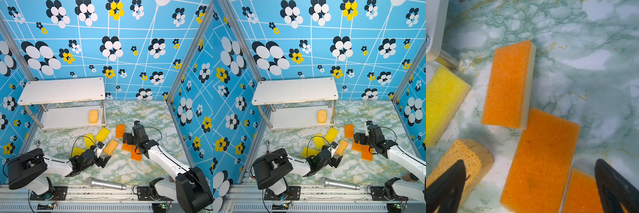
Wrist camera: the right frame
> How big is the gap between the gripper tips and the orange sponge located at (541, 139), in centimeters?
Approximately 7.3 cm.
